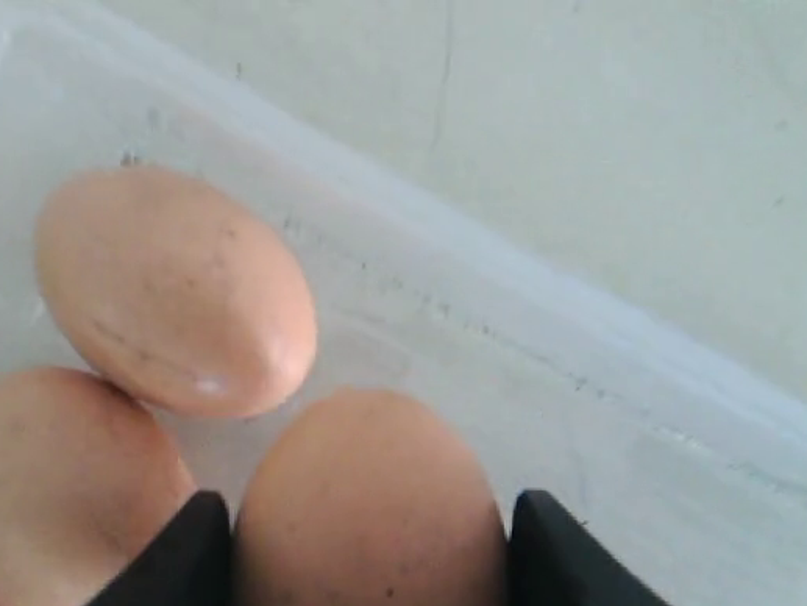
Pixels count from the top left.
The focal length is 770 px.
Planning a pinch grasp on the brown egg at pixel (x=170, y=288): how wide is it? Measured across, the brown egg at pixel (x=170, y=288) comes to 4.2 cm.
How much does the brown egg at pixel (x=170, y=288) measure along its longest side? The estimated length of the brown egg at pixel (x=170, y=288) is 5.9 cm.
